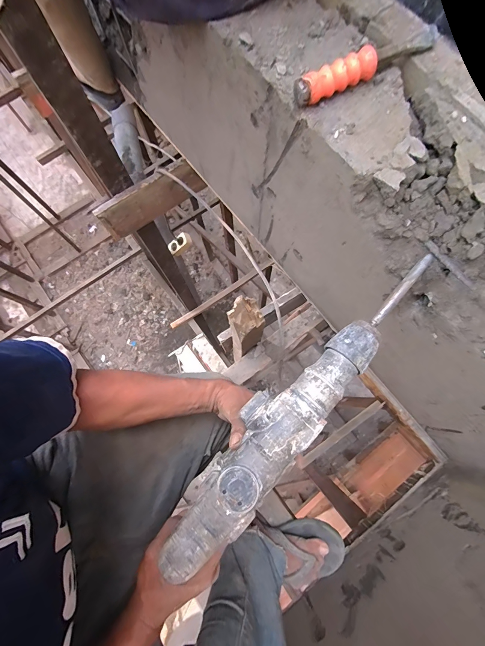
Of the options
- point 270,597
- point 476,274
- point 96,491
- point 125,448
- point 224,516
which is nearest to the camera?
point 224,516

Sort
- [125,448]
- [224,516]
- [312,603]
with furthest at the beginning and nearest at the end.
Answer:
1. [312,603]
2. [125,448]
3. [224,516]

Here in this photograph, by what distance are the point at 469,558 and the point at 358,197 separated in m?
0.540

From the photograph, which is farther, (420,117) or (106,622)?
(420,117)

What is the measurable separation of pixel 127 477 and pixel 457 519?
54.6 centimetres

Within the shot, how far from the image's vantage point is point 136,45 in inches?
25.66

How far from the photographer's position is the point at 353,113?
1.265ft

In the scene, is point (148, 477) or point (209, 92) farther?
point (209, 92)

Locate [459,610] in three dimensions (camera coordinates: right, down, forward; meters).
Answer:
(0.277, 0.368, 0.380)

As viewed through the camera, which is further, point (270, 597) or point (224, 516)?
point (270, 597)

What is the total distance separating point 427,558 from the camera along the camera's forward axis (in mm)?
478

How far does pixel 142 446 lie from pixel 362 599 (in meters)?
0.446

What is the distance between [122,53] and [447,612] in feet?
4.522

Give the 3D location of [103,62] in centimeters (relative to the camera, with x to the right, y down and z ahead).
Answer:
(-38.3, -71.6, 81.7)

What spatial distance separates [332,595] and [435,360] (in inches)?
18.32

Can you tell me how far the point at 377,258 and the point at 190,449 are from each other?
0.421 m

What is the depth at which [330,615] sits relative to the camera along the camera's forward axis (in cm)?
50.7

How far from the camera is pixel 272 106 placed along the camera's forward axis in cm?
41.5

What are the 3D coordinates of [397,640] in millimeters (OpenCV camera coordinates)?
(208, 426, 399)

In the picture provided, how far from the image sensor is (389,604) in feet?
1.486

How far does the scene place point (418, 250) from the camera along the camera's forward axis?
40.3 cm

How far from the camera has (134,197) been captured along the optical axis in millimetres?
840

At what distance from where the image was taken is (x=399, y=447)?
1720mm
